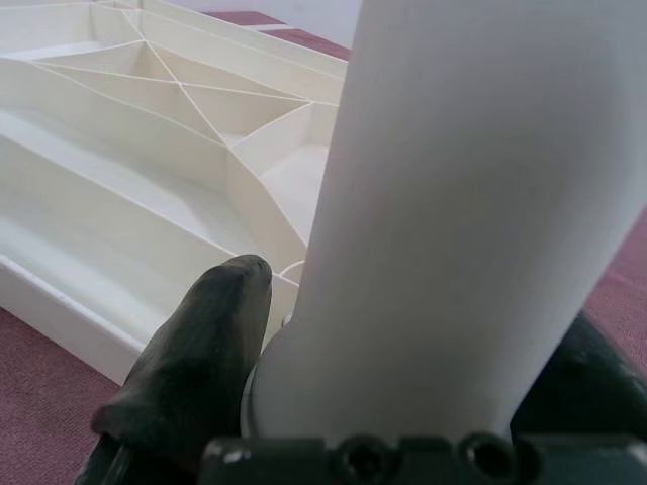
Q1. The leg located at (476, 203) — depth?
[A] 2.6cm
[B] 5.8cm
[C] 3.9cm
[D] 1.8cm
A1. B

Q2. As seen in the photo, which lies farther from the camera: the spot at (170, 94) or the spot at (398, 290)?
[A] the spot at (170, 94)
[B] the spot at (398, 290)
A2. A

Q3. How far does the spot at (96, 90) lie from the point of view of this shot?
[A] 11.0cm
[B] 5.7cm
[C] 21.0cm
[D] 3.0cm
A3. C

Q4. How far does the camera sit from the spot at (410, 101)?
[A] 3.0cm
[B] 10.2cm
[C] 5.5cm
A4. C

Q5. Distance of the spot at (511, 239) from the lens?
[A] 6.0cm
[B] 10.1cm
A5. A

Q6. am i right that the spot at (19, 373) is further from camera than the spot at (116, 49)
[A] No
[B] Yes
A6. A

